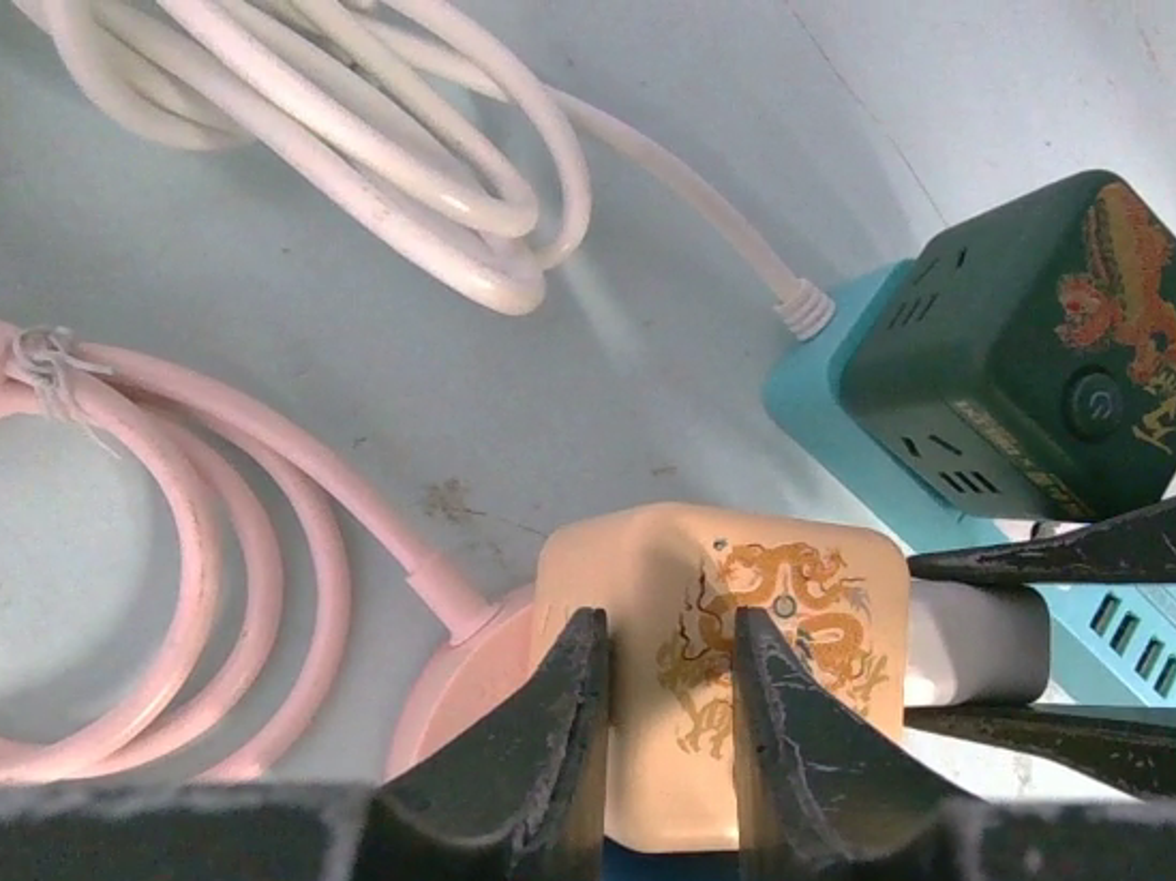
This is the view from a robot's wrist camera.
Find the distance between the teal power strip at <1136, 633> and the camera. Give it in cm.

26.4cm.

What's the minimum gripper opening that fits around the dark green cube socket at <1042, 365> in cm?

7.3cm.

